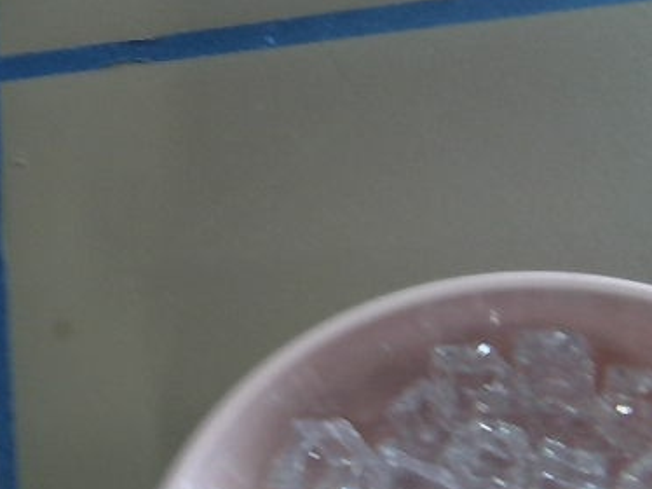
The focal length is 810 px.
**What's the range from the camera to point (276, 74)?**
0.299 m

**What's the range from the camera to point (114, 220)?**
0.301 m

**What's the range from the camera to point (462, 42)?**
0.294 m

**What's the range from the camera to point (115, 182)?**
0.302 m

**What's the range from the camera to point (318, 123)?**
0.297 m

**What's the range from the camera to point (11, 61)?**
0.307 m

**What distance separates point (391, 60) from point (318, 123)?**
0.035 m

